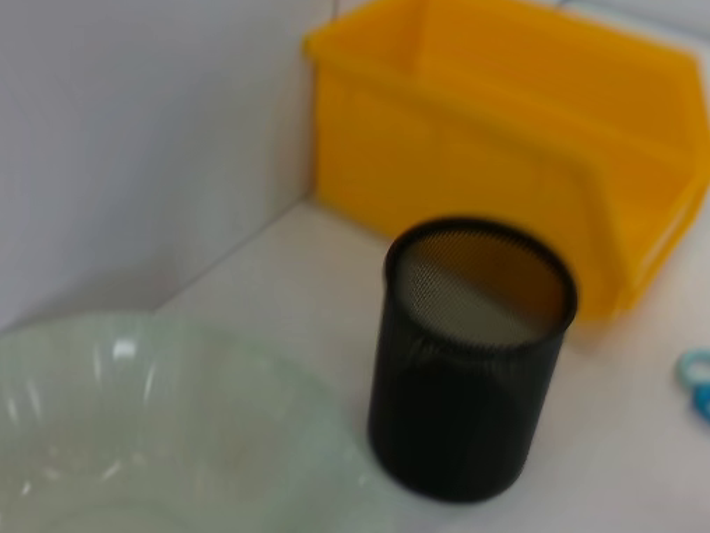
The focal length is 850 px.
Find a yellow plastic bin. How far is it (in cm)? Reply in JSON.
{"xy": [614, 147], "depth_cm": 54.5}
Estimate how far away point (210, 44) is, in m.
0.43
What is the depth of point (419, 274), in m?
0.40
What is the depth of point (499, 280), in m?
0.41
